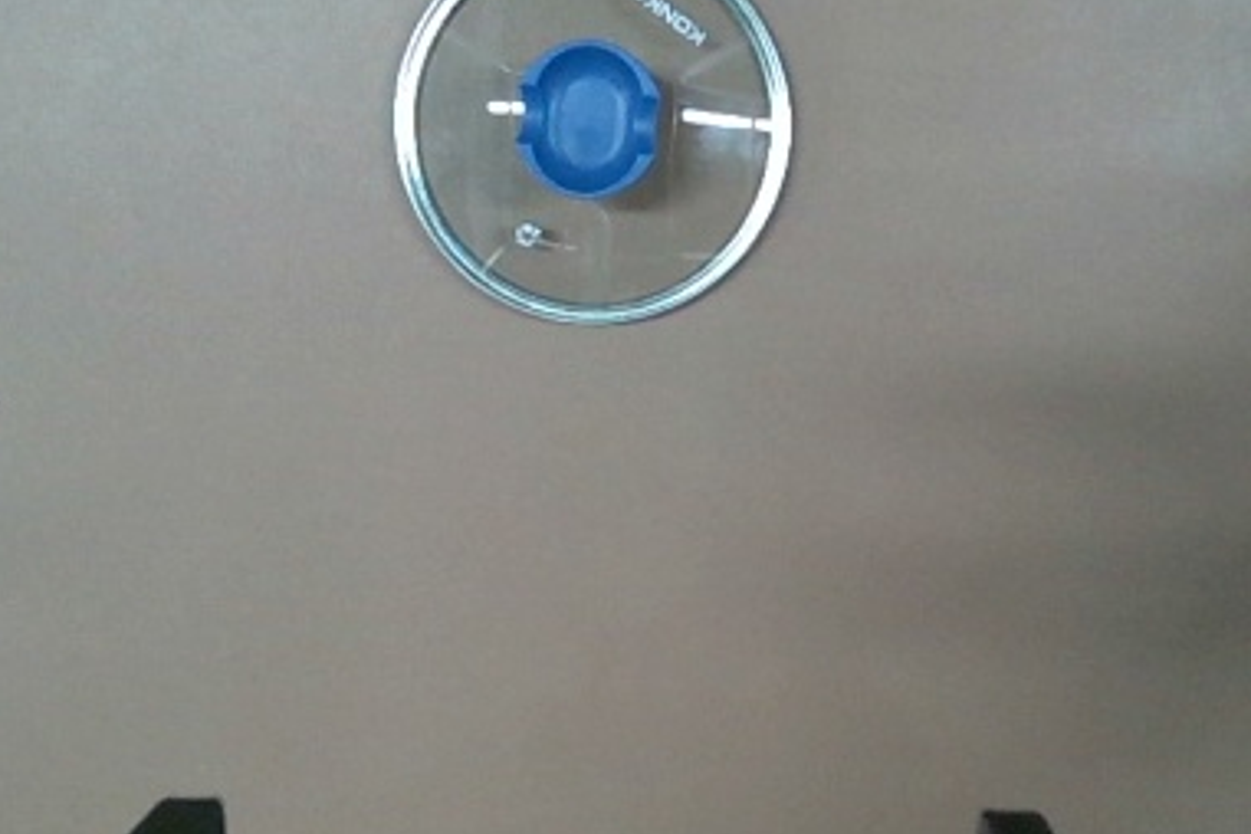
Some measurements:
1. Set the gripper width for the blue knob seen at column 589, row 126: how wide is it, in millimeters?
54 mm.
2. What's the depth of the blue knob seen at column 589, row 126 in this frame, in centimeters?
50.7 cm.
